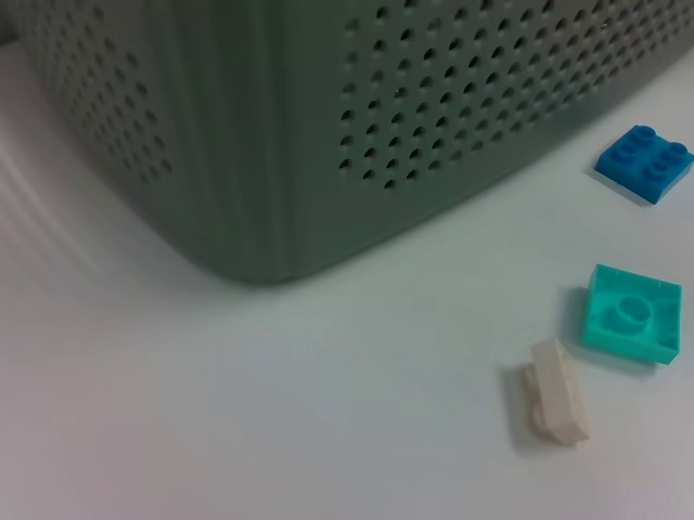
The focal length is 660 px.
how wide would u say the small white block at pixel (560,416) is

Approximately 0.6 inches

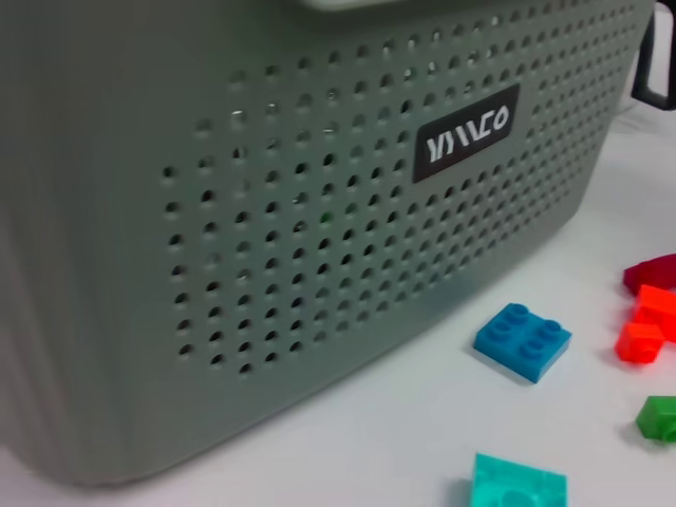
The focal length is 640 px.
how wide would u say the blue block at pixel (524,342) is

Approximately 1.2 inches

